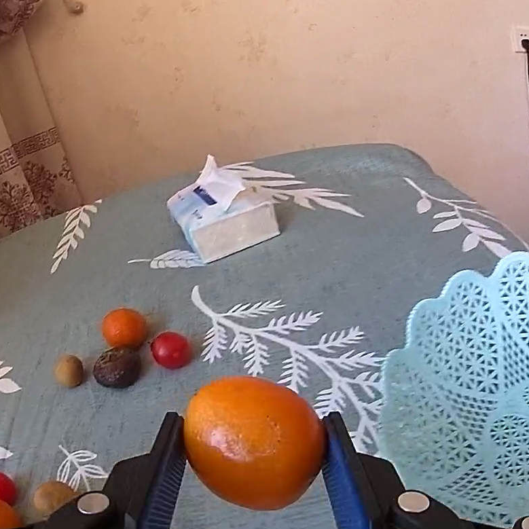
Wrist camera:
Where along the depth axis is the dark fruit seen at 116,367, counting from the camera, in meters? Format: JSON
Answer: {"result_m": 0.310}
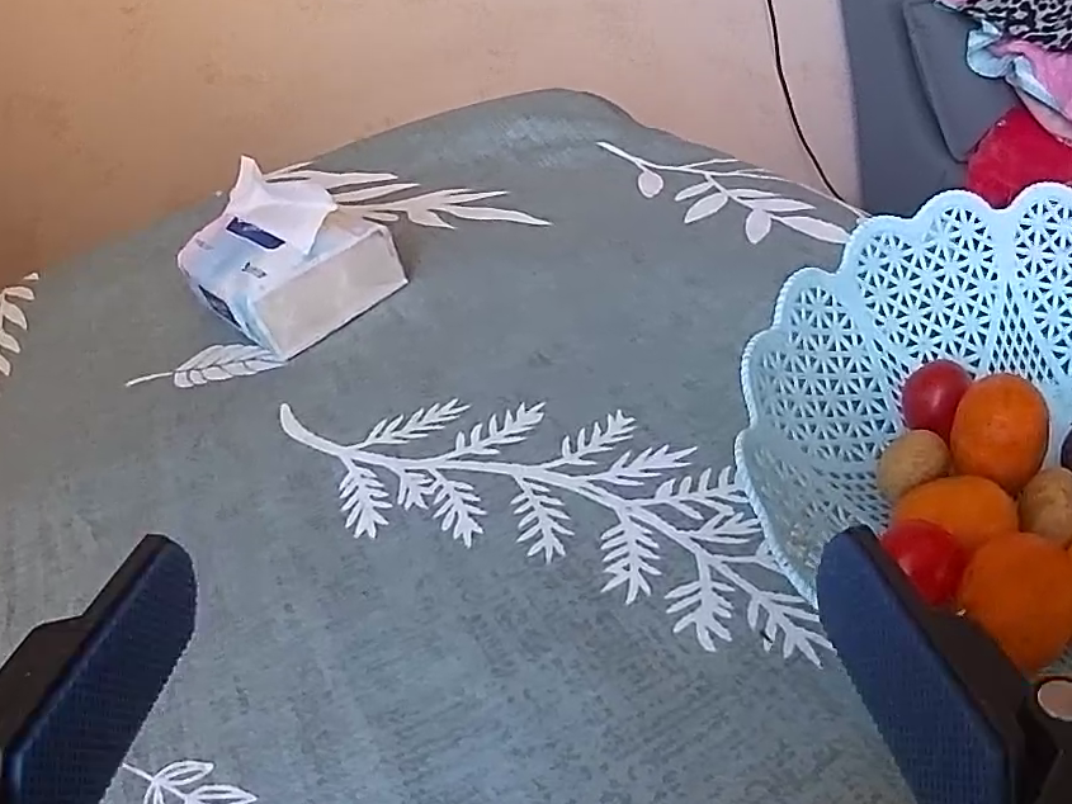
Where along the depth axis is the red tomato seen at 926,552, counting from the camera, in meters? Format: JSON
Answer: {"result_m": 0.178}
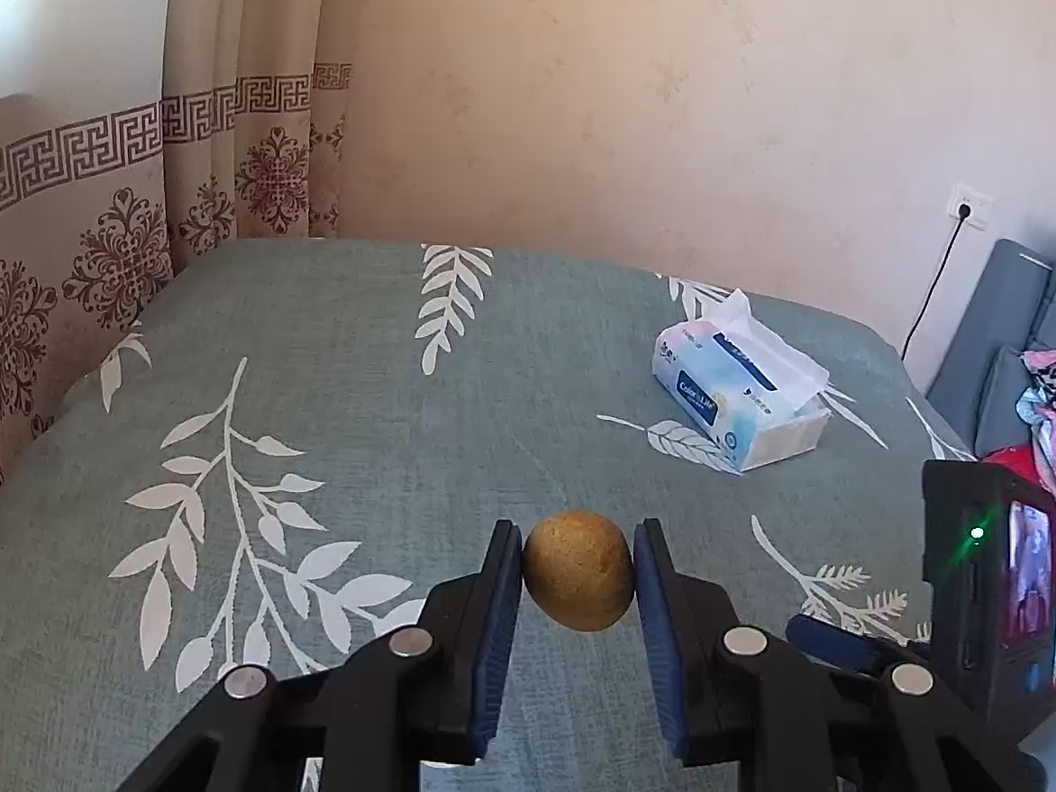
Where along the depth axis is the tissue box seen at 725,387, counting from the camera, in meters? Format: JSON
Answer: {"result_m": 0.395}
